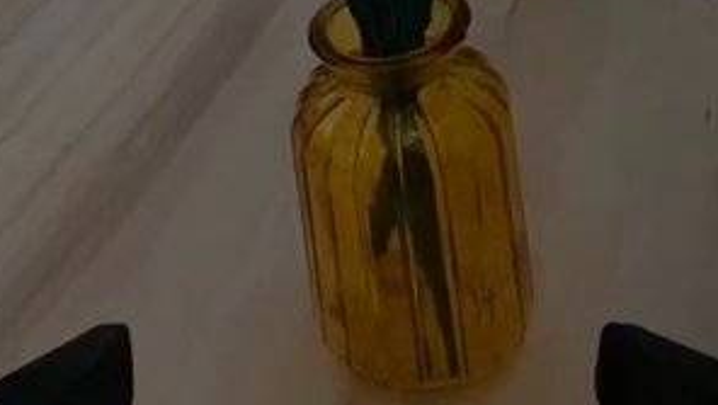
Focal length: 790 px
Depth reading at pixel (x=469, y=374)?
230 mm.
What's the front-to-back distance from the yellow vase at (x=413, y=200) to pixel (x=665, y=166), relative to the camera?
94 mm.
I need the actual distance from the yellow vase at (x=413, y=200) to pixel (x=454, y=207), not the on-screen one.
11 mm.
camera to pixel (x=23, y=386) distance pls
80 mm.
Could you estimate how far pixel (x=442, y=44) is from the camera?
179 mm.
